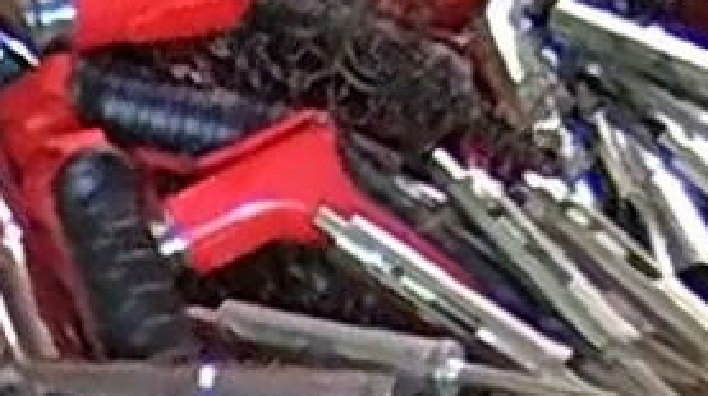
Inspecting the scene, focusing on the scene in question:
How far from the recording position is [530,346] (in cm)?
56.6

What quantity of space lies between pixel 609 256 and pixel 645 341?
0.034 meters

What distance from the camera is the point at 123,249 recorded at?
0.571m

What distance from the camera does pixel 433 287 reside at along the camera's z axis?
56.9cm

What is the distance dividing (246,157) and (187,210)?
0.037m

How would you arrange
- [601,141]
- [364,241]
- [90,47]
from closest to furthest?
[364,241] < [90,47] < [601,141]

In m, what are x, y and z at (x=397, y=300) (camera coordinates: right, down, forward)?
(0.015, 0.036, 0.572)

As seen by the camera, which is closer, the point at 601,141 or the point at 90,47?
the point at 90,47

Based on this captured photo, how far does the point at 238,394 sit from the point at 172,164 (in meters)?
0.142

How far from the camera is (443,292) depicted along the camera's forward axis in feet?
1.866

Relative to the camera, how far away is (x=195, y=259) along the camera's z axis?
590 mm

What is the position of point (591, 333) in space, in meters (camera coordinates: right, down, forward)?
(0.083, 0.048, 0.584)

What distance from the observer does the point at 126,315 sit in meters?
0.565

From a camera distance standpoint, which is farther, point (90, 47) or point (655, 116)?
point (655, 116)

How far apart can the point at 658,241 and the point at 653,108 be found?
0.322 feet

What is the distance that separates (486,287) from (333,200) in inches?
2.44

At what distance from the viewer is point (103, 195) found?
57.1 centimetres

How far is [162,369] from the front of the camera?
521mm

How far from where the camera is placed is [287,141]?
606mm

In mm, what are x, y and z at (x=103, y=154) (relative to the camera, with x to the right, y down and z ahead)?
(-88, -15, 570)

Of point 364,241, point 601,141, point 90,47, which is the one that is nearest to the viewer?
point 364,241

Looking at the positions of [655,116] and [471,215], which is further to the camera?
[655,116]

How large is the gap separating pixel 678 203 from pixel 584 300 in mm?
95
